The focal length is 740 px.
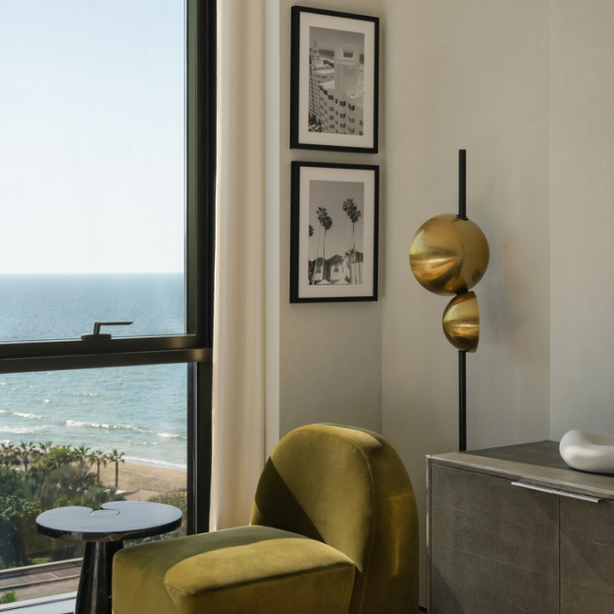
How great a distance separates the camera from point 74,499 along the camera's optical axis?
276 centimetres

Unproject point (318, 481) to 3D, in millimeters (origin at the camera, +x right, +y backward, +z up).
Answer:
(36, -2336, -553)

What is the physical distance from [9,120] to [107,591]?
5.49ft

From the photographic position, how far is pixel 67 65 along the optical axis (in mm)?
2768

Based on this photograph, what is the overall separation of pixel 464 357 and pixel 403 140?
1.00m

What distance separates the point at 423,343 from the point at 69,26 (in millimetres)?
1816

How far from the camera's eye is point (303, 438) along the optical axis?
244 centimetres

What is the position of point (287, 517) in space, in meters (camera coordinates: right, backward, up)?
(-0.06, -2.41, -0.69)

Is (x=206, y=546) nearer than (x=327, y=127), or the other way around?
(x=206, y=546)

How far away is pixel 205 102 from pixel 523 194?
1.37 meters

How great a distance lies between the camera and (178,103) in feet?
9.81

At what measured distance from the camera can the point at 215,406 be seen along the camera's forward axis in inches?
114

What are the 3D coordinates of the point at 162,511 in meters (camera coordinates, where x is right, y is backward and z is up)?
(-0.45, -2.30, -0.64)

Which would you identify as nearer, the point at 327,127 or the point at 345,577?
the point at 345,577

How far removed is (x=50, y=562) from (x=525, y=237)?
6.72 ft

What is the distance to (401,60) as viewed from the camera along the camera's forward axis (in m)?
2.98

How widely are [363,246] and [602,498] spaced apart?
1.59 metres

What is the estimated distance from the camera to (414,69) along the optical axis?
292 centimetres

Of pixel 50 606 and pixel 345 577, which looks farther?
pixel 50 606

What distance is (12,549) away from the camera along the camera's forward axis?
263 centimetres

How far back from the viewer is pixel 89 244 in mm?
2818
